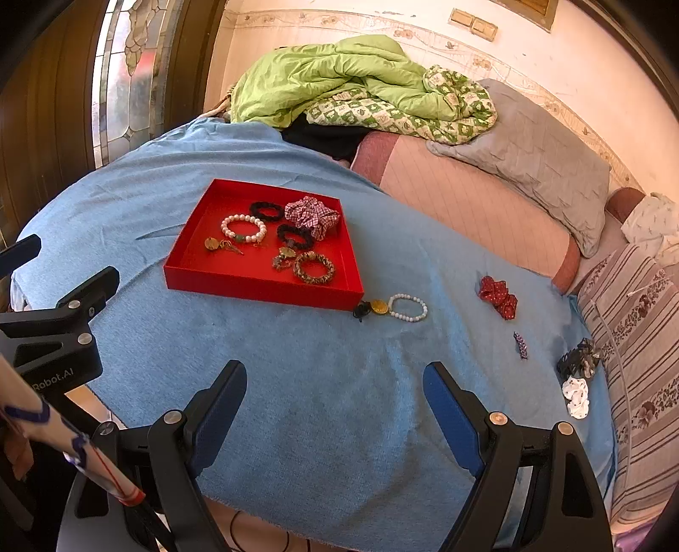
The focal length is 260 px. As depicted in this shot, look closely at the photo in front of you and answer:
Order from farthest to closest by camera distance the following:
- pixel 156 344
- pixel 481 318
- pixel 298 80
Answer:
pixel 298 80 > pixel 481 318 > pixel 156 344

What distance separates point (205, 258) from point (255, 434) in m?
0.230

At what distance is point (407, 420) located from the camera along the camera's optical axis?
235mm

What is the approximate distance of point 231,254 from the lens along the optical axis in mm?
333

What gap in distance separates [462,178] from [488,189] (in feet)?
0.269

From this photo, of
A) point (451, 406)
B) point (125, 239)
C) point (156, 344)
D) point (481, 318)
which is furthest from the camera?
point (481, 318)

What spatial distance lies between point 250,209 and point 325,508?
423 mm

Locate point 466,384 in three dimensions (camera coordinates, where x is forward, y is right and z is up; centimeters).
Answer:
(29.3, 17.2, -12.0)

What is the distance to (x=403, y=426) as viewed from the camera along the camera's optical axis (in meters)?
0.230

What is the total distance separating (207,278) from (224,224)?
130mm

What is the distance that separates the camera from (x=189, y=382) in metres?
0.206

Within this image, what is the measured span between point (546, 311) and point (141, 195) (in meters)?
0.926

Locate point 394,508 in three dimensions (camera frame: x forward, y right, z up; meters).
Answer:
(0.171, 0.053, -0.195)

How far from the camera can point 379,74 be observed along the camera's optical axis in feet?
1.783

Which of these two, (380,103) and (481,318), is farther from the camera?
(380,103)

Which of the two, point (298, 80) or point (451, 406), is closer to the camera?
point (451, 406)

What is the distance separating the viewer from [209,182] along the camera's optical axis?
441 mm

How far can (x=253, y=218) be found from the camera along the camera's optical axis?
38.9 centimetres

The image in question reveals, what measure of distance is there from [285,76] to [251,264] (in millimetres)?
681

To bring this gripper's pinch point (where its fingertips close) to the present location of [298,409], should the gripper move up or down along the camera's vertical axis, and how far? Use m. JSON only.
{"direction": "down", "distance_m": 0.070}

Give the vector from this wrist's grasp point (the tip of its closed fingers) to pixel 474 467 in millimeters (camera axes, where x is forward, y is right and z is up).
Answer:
(-70, 43, -18)

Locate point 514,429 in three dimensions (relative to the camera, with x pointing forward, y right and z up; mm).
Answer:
(61, 58, -44)

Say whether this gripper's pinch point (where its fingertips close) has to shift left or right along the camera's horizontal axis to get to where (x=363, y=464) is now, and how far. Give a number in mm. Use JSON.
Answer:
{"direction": "right", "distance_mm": 24}

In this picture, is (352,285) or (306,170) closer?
(352,285)

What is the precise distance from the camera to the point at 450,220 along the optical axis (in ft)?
2.172

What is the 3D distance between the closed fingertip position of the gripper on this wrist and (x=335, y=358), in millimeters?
148

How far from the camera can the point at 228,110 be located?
0.700 meters
